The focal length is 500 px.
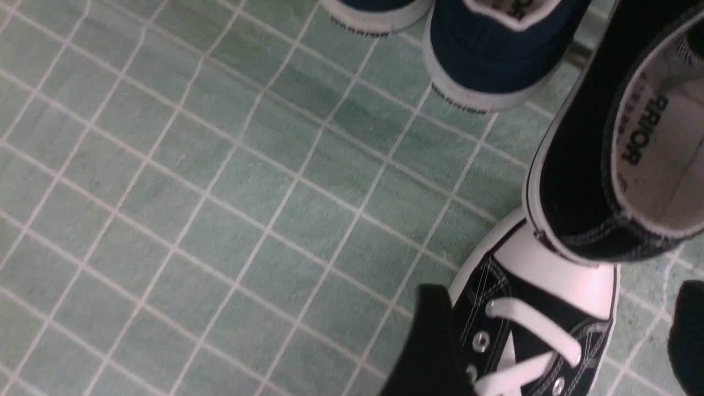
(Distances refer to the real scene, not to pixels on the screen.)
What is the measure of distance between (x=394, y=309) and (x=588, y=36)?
0.709 feet

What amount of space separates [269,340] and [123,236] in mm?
116

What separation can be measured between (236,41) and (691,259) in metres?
0.322

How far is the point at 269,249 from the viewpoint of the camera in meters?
0.319

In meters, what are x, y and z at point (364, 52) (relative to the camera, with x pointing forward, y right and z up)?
(0.326, 0.008, 0.098)

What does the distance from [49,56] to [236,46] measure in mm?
127

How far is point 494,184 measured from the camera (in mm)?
320

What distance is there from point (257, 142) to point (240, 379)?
152 millimetres

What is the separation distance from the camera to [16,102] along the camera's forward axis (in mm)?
333

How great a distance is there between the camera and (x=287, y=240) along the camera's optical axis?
0.319 m

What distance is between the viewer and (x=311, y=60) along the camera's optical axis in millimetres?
328

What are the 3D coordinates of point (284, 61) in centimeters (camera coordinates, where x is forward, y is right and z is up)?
(32.8, -4.5, 9.3)

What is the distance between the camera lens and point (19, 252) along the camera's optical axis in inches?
12.80

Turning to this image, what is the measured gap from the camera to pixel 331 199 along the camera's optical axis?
32.0 cm

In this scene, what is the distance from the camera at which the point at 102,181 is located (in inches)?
12.87

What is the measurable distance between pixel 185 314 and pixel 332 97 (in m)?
0.170

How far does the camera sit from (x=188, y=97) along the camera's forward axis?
0.328 metres

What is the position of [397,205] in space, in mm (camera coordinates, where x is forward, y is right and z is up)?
(322, 30, -2)
